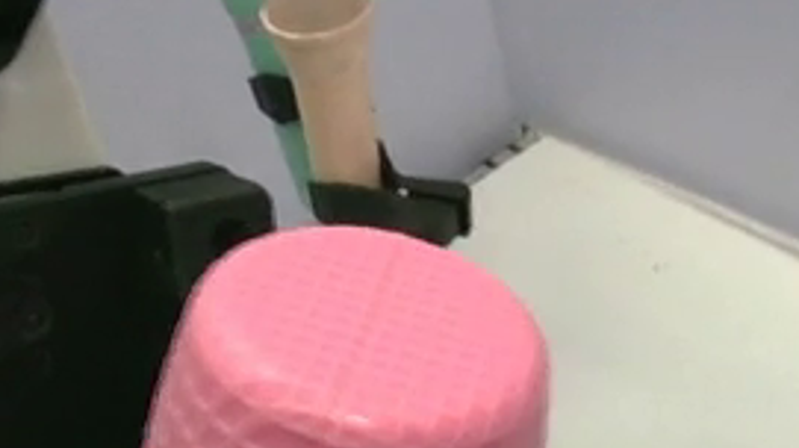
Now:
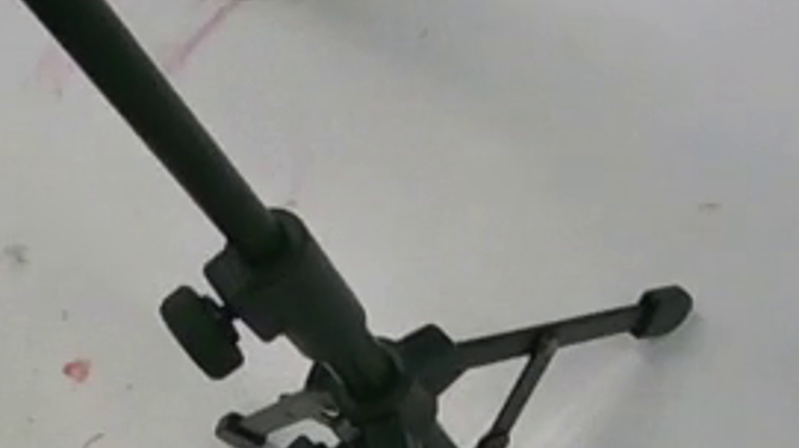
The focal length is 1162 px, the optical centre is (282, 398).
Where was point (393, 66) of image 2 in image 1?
out of view
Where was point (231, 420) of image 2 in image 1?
out of view
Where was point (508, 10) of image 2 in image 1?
out of view
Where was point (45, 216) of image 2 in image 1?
out of view
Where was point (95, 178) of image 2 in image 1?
out of view
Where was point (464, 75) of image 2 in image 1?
out of view
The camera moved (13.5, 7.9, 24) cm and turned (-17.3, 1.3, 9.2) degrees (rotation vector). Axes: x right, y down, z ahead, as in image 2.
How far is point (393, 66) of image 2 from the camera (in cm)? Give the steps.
In image 1: out of view, so can't triangulate
Depth ~ 46.6 cm
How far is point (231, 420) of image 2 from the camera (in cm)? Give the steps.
In image 1: out of view, so can't triangulate
Depth ~ 41.4 cm
